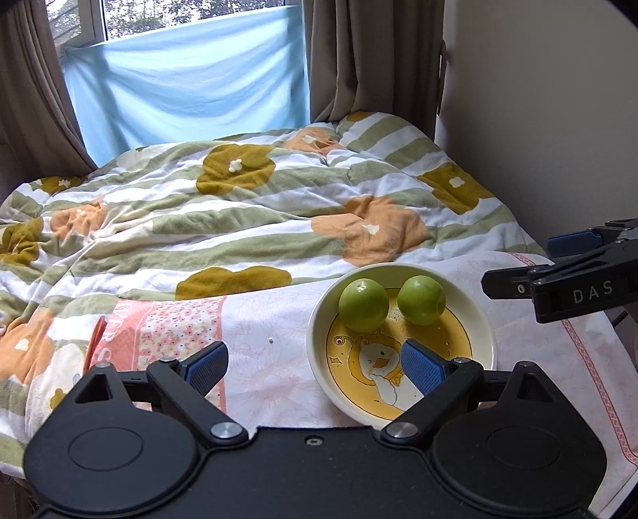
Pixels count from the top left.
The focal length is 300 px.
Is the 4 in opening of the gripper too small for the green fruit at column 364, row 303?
No
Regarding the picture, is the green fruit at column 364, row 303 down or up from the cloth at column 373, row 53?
Down
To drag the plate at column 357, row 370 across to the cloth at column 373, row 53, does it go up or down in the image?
Up
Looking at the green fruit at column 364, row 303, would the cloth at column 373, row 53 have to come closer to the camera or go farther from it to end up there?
Closer
